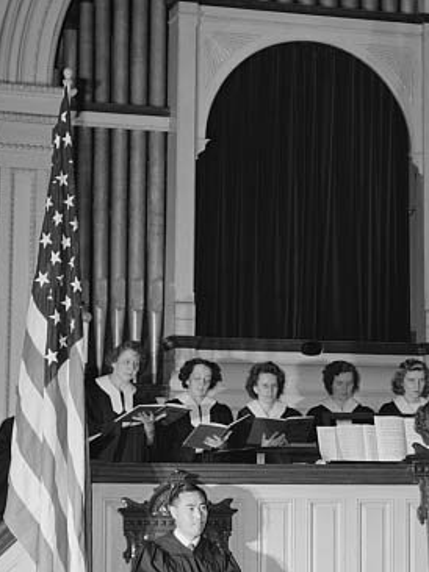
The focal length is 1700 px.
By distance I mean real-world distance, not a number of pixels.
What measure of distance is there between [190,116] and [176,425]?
2.93 m

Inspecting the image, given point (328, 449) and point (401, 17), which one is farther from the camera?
point (401, 17)

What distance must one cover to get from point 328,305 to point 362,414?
4.24 feet

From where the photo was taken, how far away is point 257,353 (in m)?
12.0

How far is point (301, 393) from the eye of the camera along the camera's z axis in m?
12.1

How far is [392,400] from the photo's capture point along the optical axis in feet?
38.3

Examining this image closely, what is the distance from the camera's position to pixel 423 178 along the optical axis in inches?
489

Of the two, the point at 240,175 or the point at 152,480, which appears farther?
the point at 240,175

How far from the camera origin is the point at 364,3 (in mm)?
12674

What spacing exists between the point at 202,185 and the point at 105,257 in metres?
0.88

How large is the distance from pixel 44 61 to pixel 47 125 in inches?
17.3

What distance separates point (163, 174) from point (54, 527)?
5.28 meters

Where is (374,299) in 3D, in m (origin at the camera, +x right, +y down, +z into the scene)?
(1.16, 0.10, 12.25)

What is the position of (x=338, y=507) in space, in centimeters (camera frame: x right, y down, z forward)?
(62, 111, 849)

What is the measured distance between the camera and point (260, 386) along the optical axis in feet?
32.5

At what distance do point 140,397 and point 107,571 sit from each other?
333 centimetres

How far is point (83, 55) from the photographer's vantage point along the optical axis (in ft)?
40.1

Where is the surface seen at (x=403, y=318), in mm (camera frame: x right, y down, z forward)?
(1370, 232, 12316)

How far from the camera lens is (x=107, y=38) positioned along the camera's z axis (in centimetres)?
1228

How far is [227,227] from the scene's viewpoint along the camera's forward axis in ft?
40.1
